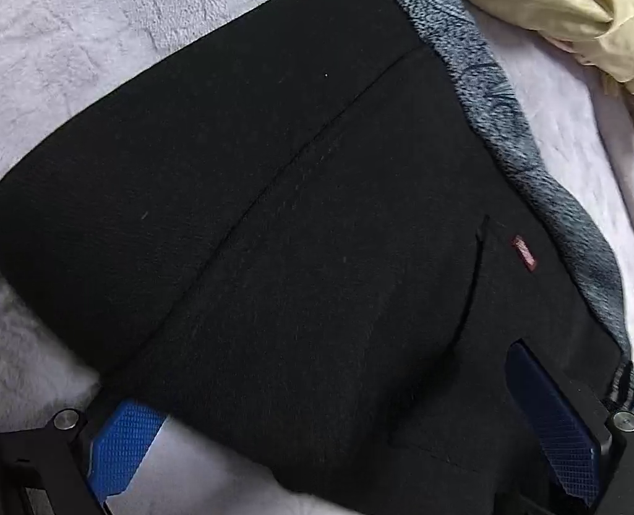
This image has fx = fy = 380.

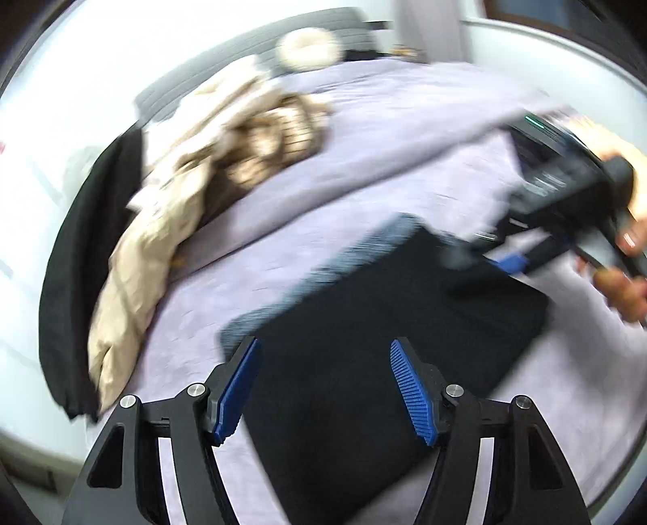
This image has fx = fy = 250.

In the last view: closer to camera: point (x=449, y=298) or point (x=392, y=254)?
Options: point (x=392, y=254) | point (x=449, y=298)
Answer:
point (x=449, y=298)
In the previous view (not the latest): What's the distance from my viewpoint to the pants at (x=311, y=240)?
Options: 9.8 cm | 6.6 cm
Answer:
9.8 cm
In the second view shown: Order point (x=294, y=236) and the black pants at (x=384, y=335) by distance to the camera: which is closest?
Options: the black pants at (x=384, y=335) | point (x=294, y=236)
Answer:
the black pants at (x=384, y=335)
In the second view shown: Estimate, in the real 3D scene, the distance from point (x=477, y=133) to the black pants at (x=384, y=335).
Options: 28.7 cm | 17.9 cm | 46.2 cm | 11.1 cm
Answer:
46.2 cm
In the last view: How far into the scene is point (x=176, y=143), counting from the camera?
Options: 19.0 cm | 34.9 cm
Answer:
34.9 cm
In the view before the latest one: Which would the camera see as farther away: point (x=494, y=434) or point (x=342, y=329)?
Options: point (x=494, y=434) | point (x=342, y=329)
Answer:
point (x=494, y=434)
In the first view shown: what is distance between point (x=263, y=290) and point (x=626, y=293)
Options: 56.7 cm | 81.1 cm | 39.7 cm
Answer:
39.7 cm
